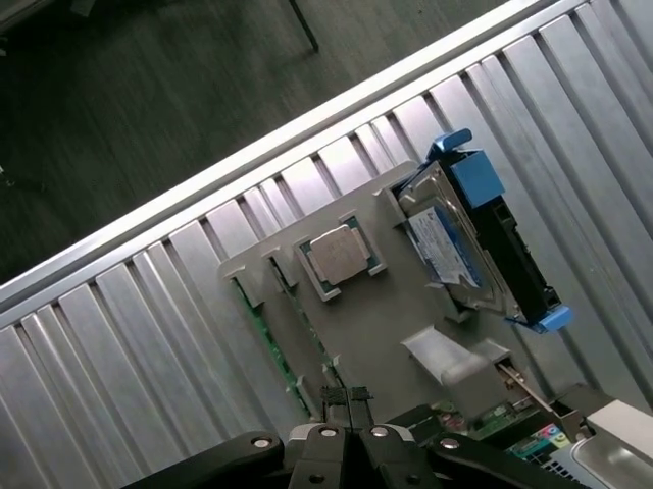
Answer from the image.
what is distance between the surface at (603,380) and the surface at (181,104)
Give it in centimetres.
125.9 centimetres
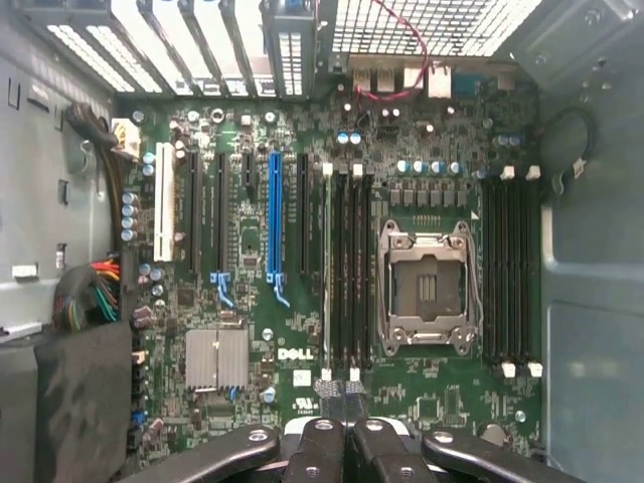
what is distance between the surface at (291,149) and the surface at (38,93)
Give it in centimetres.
16.1 centimetres
